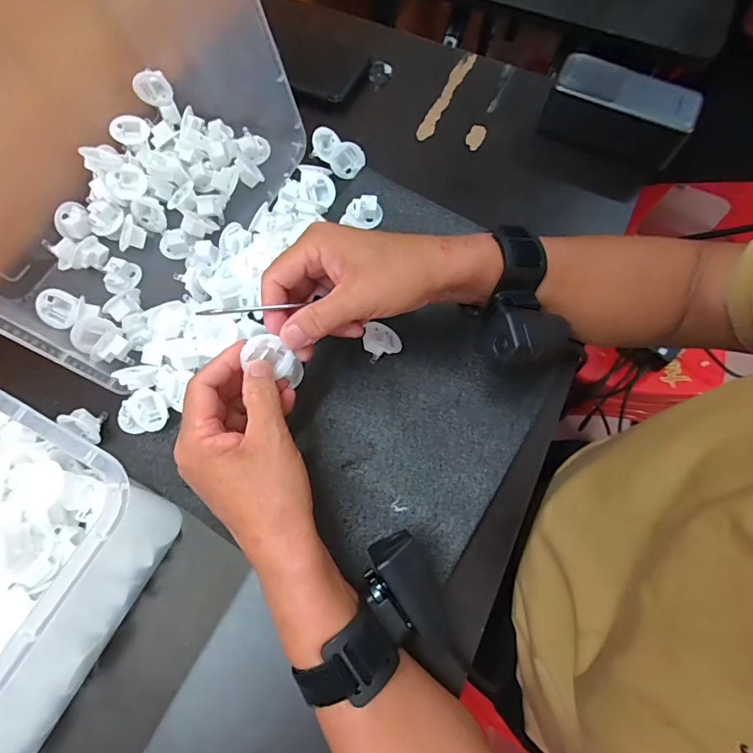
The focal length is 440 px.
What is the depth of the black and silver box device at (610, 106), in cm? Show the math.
Opposite edges: (550, 88), (687, 138)
Real size ≈ 14.1 cm
Size in the image = √((687 - 550)² + (138 - 88)²) = 146 px
Depth = focal length × real size / size in the image = 440 × 14.1 / 146 = 42.5 cm
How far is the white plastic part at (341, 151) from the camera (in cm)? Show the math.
Opposite edges: (313, 132), (360, 171)
Real size ≈ 5.8 cm
Size in the image = √((360 - 313)² + (171 - 132)²) = 61 px
Depth = focal length × real size / size in the image = 440 × 5.8 / 61 = 41.8 cm
